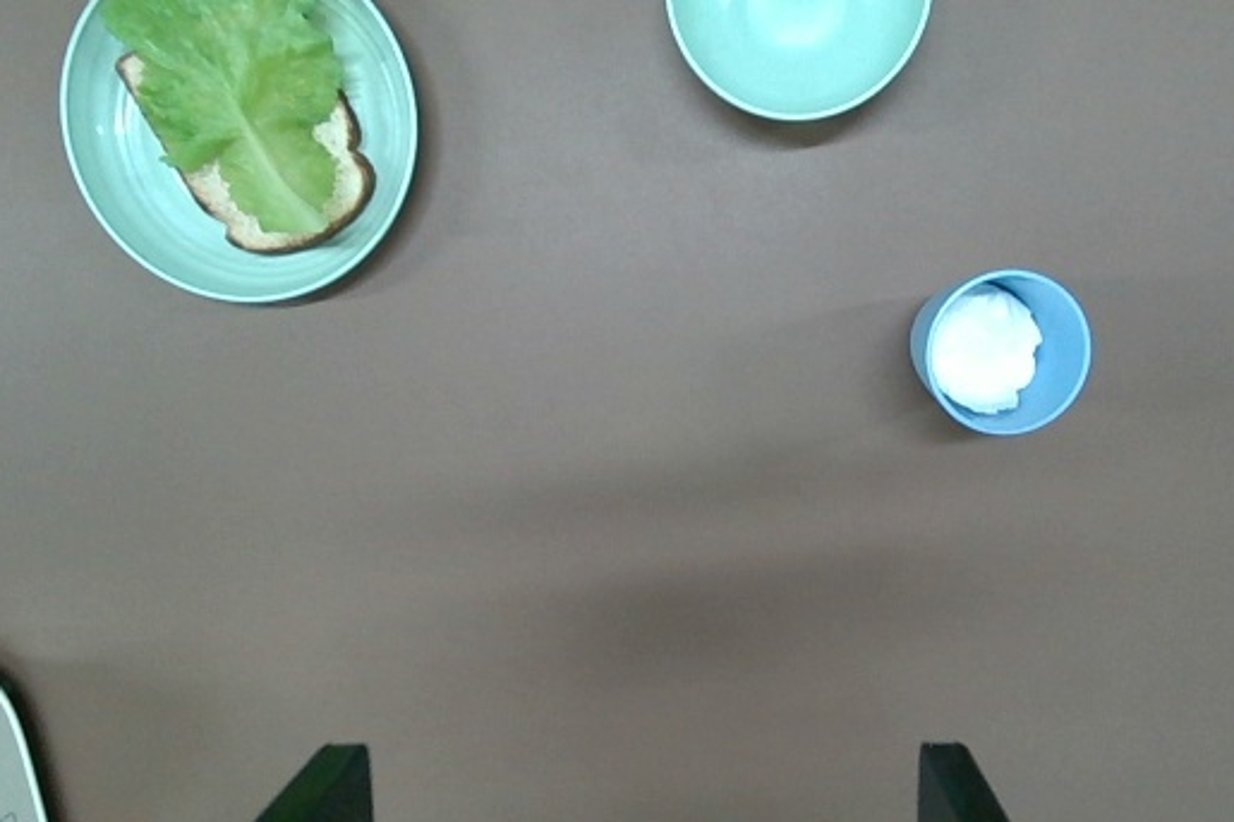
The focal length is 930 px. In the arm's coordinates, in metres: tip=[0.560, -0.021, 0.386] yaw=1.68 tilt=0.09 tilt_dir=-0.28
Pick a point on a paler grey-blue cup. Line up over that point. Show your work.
Paler grey-blue cup: at (1000, 351)
Spot straight below the gripper: (712, 404)
Error right in the picture: about 0.158 m
Error up in the picture: about 0.033 m
Picture right, in the arm's axes = (cos(yaw), sin(yaw)) = (cos(1.68), sin(1.68)) = (-0.109, 0.994)
Picture up, in the arm's axes = (-sin(yaw), cos(yaw)) = (-0.994, -0.109)
Move = error right * picture right + error up * picture up = 0.158 * (-0.109, 0.994) + 0.033 * (-0.994, -0.109) = (-0.050, 0.153) m
Target = tip + move = (0.560, -0.021) + (-0.050, 0.153) = (0.510, 0.132) m
Distance to move = sqrt((-0.050)^2 + 0.153^2) = 0.161 m
Lined up to begin with (within 0.02 m)? 0.161 >= 0.02, so no
